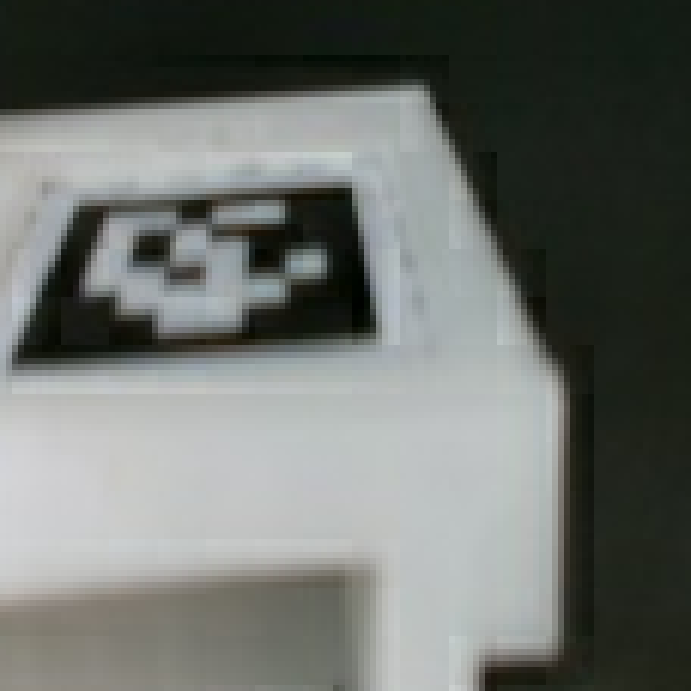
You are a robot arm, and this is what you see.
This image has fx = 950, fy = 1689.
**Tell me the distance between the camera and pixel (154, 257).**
1.9 in

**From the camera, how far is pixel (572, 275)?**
5.5 in

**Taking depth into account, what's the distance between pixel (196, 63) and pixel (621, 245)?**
2.5 in

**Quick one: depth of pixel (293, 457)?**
1.8 in

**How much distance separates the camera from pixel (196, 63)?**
5.1 in

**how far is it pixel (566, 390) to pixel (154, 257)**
4.1 in

